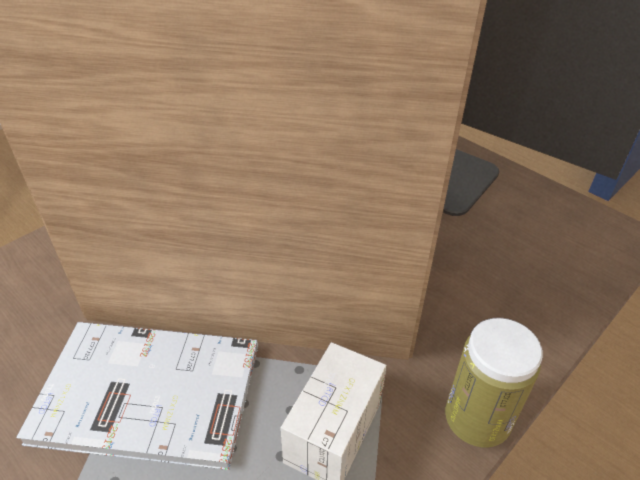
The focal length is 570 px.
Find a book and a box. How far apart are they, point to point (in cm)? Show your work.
Book: pixel (144, 396), depth ≈ 67.1 cm
Box: pixel (333, 414), depth ≈ 58.8 cm
Offset across the image ≈ 22.0 cm
Depth offset = 67.1 − 58.8 = 8.3 cm
Distance = √(offset across the image² + depth offset²) = √(22.0² + 8.3²) = 23.5 cm
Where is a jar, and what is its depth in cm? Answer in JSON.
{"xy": [493, 381], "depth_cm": 56.3}
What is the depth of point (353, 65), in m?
0.469
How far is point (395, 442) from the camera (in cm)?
65.3
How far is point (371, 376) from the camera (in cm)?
62.2
